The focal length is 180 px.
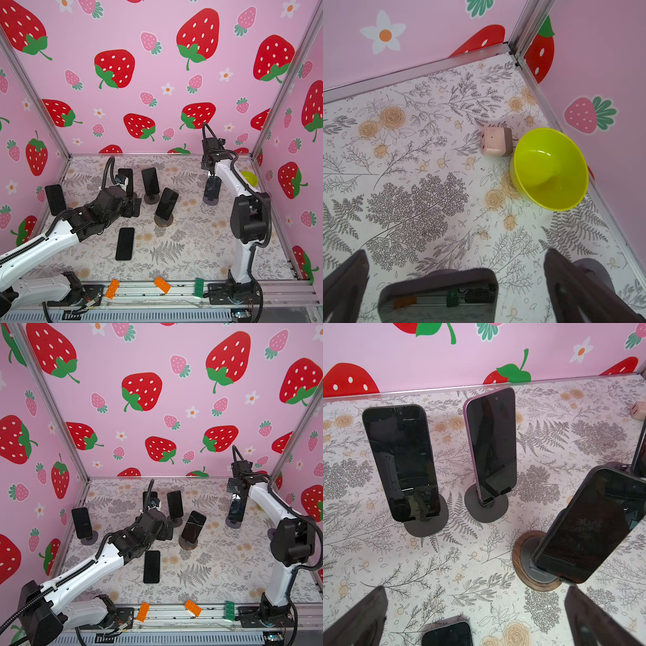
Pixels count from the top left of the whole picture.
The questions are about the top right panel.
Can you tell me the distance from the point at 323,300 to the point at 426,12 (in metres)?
0.325

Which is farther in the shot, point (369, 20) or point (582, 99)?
point (582, 99)

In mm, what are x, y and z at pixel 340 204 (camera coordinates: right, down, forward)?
(-198, 55, 222)

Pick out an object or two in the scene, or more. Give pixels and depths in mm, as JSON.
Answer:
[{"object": "phone", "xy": [437, 296], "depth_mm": 100}]

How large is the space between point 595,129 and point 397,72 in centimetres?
37.6

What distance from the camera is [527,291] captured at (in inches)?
10.63

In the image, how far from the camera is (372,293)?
210mm

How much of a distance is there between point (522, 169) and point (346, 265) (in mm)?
264

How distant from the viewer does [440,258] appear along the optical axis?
24.5 cm

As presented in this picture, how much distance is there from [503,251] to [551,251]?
0.195 meters

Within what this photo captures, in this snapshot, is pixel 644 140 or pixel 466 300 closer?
pixel 466 300

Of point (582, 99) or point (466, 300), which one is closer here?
point (466, 300)

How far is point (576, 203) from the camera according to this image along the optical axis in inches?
10.61

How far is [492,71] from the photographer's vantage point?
1.169 ft

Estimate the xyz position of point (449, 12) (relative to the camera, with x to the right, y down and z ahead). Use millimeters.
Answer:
(-56, -222, 276)

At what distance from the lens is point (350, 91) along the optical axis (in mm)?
268

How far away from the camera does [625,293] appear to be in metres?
0.315

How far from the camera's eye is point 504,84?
0.358 metres
